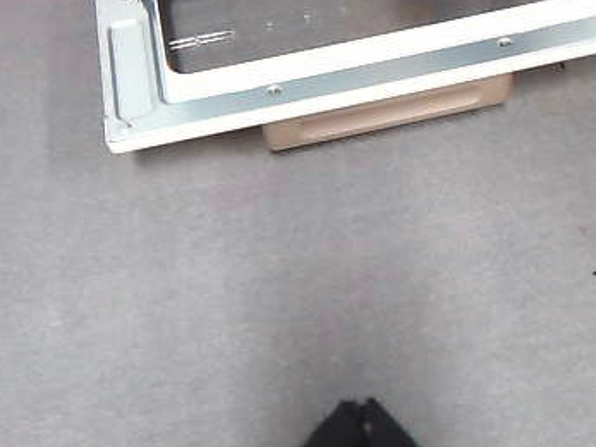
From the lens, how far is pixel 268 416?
0.356 meters

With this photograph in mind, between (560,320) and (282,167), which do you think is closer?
(560,320)

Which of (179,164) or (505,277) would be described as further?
(179,164)

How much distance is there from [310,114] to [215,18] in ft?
0.411

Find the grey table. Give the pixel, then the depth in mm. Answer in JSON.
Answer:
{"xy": [54, 334], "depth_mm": 392}

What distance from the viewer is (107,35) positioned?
0.427 meters

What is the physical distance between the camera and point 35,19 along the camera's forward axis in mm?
510

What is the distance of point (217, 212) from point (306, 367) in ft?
0.334

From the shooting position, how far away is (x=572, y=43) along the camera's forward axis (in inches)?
15.29

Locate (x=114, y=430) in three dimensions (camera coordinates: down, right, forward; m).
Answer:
(0.095, -0.084, 0.362)

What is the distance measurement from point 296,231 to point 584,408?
6.55 inches

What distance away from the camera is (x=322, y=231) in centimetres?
40.5

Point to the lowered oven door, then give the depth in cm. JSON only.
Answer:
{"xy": [363, 78], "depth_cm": 39.2}

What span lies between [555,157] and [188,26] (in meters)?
0.236

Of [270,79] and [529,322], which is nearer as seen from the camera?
[529,322]

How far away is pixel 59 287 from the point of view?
40.6 cm

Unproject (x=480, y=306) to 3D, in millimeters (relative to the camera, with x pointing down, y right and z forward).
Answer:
(40, 88, 372)

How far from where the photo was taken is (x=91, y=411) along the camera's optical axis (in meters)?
0.369

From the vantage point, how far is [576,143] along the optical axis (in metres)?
0.415
